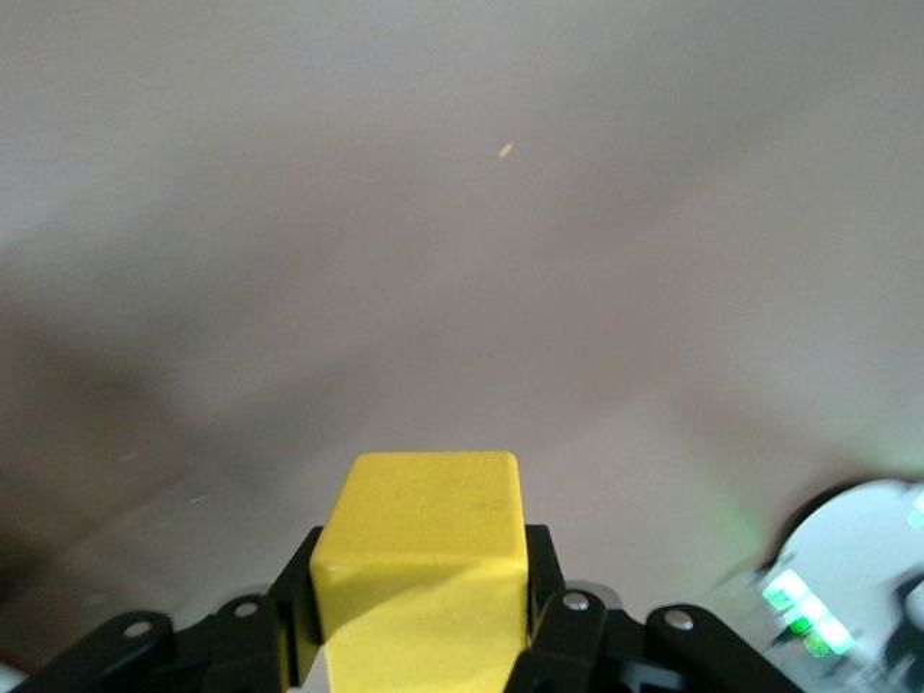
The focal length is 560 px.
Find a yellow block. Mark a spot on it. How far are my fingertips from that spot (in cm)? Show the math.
Where the fingertips would meet: pixel (428, 552), depth ~ 16.4 cm
Yellow block: pixel (419, 562), depth ~ 11.9 cm
Ahead = object depth - fingertip depth = 11.9 - 16.4 = -4.5 cm
Right of the fingertips ~ 0.1 cm
Down from the fingertips ~ -1.4 cm
Total distance = sqrt(ahead**2 + right**2 + down**2) = sqrt((-4.5)**2 + 0.1**2 + (-1.4)**2) = 4.7 cm
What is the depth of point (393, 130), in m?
0.305
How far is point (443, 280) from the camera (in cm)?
35.3
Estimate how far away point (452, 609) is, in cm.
12.1
